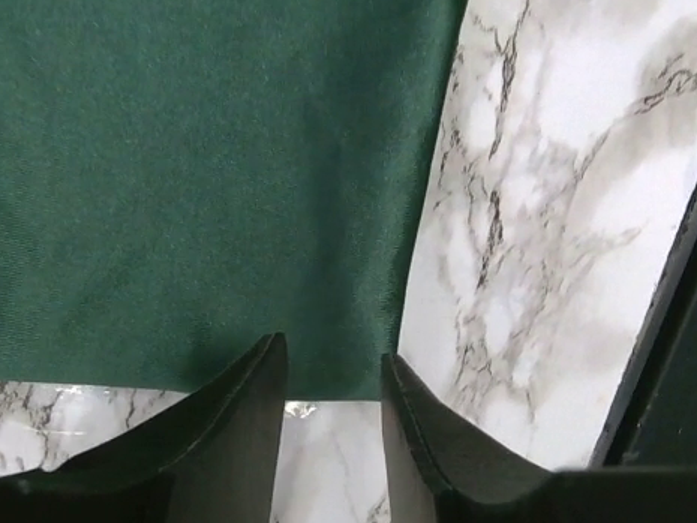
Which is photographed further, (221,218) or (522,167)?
(522,167)

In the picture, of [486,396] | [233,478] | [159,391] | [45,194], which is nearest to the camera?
[233,478]

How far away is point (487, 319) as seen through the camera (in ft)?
0.625

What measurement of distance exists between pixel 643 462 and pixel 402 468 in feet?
0.535

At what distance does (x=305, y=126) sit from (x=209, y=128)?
0.080ft

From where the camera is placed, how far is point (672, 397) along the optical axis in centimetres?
21.7

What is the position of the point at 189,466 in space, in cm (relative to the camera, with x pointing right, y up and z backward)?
(-2.2, -2.8, -7.9)

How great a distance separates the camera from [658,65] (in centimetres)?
18.4

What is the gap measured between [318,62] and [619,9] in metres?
0.094

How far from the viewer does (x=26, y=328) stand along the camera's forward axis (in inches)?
5.92

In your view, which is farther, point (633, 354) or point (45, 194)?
point (633, 354)

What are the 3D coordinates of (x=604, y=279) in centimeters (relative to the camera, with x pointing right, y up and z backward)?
(8.7, -0.6, -19.7)

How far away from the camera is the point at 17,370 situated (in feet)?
0.502

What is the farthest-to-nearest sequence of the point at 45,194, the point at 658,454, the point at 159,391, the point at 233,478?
the point at 658,454, the point at 159,391, the point at 45,194, the point at 233,478

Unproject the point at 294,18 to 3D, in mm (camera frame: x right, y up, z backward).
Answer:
(-13, 60, -148)

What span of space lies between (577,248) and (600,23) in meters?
0.068

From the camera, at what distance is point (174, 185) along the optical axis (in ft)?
0.495

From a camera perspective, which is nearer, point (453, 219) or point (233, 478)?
point (233, 478)

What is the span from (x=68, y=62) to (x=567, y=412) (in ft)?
0.620

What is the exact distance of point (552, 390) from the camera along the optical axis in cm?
20.3

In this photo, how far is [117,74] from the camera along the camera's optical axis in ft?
0.467

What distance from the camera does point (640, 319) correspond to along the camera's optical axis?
0.674 ft

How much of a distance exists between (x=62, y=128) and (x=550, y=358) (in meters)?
0.164
